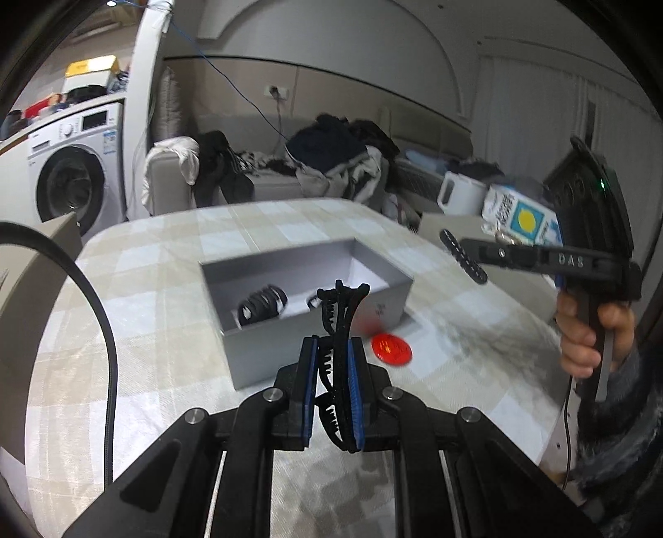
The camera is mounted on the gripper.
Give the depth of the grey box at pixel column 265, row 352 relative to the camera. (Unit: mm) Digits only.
174
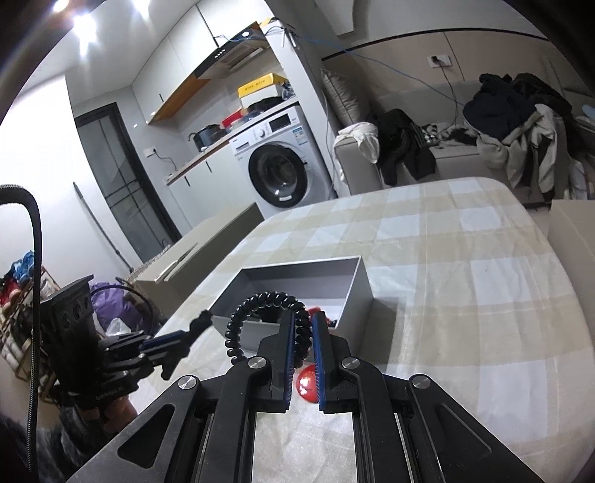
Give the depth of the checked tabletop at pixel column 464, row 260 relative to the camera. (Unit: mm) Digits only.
243
